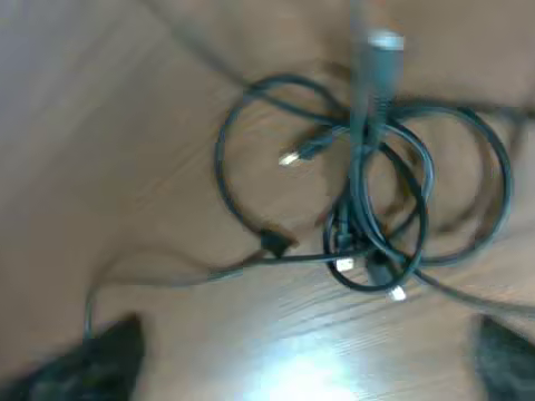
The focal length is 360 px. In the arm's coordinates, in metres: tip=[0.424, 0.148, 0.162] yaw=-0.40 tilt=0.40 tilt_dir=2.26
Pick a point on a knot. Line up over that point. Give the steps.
Knot: at (359, 192)
Where the gripper would land: (399, 192)
Gap right in the image ≈ -0.025 m
Gap up in the image ≈ 0.001 m
Image right, in the arm's axes = (cos(yaw), sin(yaw)) = (cos(-0.40), sin(-0.40)) = (0.921, -0.389)
Image up, in the arm's axes = (-sin(yaw), cos(yaw)) = (0.389, 0.921)
Move = gap right × image right + gap up × image up = -0.025 × (0.921, -0.389) + 0.001 × (0.389, 0.921) = (-0.023, 0.011) m
New position = tip + move = (0.424, 0.148) + (-0.023, 0.011) = (0.401, 0.159) m
Length of the move = √((-0.023)² + 0.011²) = 0.025 m
Lined up already (within 0.02 m)? 0.025 ≥ 0.02, so no
